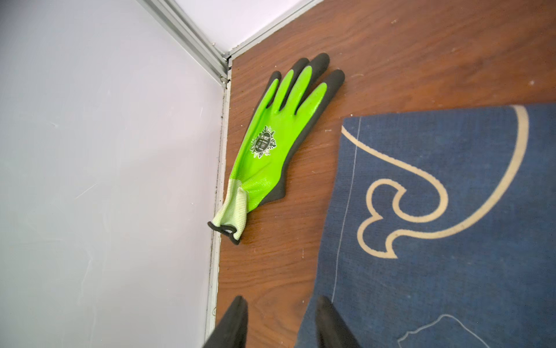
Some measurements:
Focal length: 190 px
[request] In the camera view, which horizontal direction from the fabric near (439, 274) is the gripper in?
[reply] Left.
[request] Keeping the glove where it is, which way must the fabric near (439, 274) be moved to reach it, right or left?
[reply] Left.
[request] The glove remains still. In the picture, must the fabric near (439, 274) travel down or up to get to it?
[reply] Up.
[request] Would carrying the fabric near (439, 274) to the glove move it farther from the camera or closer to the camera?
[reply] Farther.
